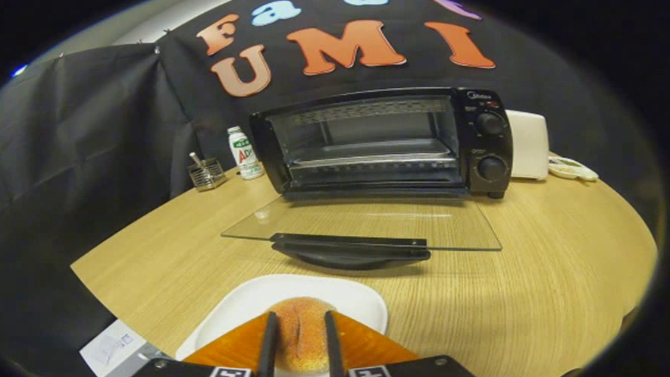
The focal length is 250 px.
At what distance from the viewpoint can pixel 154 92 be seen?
0.912m

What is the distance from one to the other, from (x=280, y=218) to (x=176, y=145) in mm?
1008

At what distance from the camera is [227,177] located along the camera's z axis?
0.854 meters

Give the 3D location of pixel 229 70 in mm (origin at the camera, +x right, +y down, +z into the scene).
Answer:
(-431, -624, 914)

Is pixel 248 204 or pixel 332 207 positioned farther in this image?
pixel 248 204

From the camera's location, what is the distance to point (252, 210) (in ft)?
1.507

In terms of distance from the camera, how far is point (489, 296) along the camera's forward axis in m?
0.162

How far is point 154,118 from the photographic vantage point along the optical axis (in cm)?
92.9

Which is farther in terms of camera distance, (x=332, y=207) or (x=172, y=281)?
(x=332, y=207)

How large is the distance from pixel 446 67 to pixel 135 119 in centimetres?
127.3

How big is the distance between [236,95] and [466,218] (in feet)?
3.431

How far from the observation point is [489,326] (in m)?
0.134

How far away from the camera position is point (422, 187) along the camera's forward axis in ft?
1.130

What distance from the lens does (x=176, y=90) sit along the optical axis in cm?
102.2

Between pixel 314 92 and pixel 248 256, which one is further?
pixel 314 92

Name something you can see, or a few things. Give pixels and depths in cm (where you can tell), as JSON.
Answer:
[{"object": "green label", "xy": [245, 152], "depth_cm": 68.1}, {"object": "bread roll", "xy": [303, 334]}, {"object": "light wooden table", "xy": [552, 281]}, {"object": "black toaster oven", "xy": [386, 141]}, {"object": "wire basket", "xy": [207, 173]}, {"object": "white plate", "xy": [355, 299], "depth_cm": 18.7}]

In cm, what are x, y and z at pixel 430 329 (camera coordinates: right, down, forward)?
(7.7, 11.5, 14.7)

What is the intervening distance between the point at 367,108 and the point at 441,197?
178 millimetres
